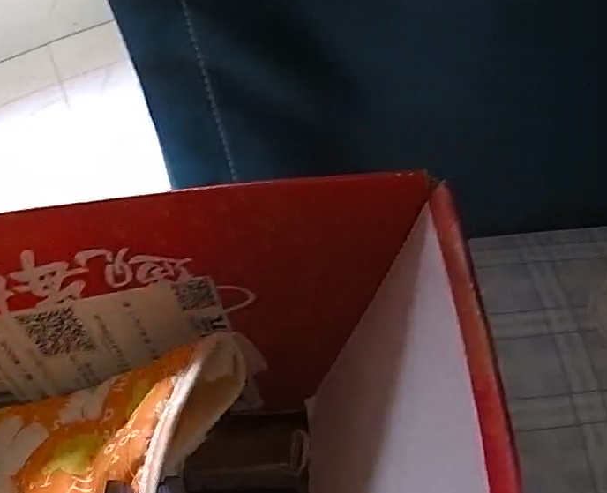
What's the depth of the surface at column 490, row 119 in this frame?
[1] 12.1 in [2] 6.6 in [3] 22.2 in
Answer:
1
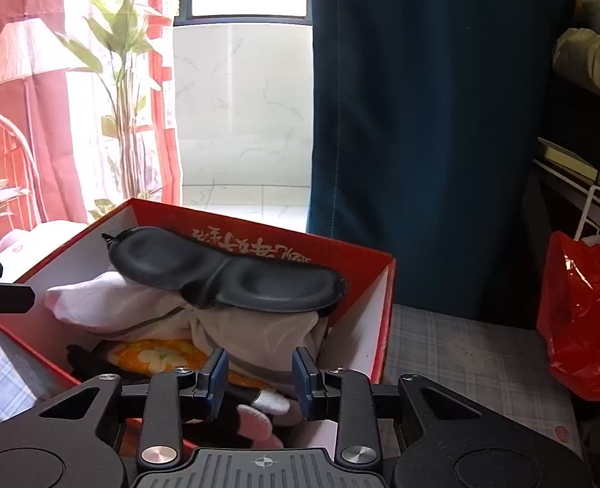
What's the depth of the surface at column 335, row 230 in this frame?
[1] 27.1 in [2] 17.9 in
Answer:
2
